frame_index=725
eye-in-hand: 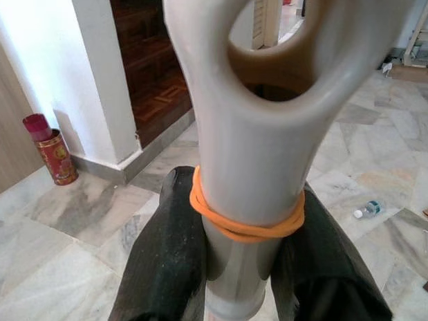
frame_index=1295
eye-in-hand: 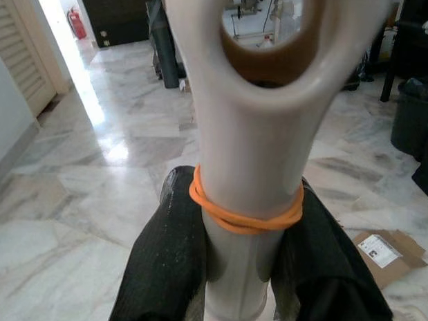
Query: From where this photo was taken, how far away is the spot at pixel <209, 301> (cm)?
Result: 8.7 centimetres.
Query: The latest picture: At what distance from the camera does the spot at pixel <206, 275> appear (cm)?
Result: 7.8 centimetres.
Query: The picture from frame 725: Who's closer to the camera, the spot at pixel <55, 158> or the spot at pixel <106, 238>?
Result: The spot at pixel <106, 238>.
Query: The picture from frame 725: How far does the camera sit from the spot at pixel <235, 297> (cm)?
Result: 8.3 centimetres.
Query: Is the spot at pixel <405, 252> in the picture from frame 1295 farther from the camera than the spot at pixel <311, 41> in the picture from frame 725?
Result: Yes.
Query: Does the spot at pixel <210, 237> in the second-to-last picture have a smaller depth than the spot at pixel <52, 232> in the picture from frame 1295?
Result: Yes.
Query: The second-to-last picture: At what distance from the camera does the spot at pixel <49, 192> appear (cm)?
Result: 120.0 centimetres.
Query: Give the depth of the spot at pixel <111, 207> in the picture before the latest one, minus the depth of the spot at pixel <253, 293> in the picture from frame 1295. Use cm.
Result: 104.5 centimetres.
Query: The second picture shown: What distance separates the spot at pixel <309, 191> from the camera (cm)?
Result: 7.6 centimetres.
